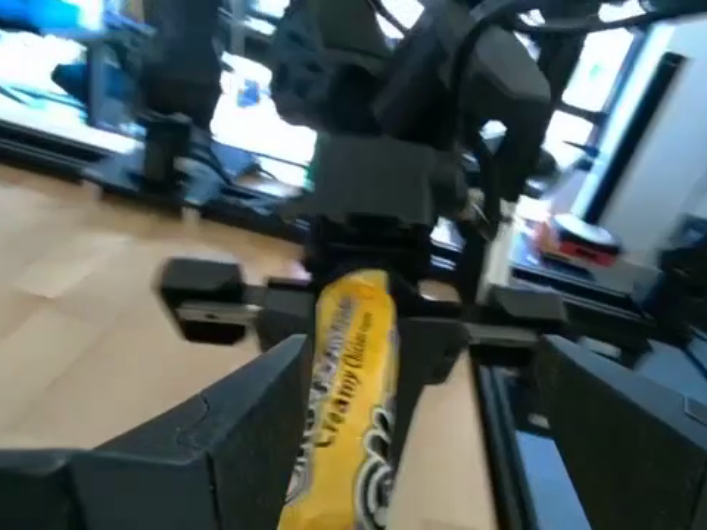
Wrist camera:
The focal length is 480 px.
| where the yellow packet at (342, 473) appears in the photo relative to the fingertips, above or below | below |
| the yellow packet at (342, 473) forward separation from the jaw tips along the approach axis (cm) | 1.0 |
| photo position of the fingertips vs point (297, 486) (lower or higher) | higher |
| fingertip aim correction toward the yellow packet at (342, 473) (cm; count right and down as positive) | (-2.0, +4.4) |
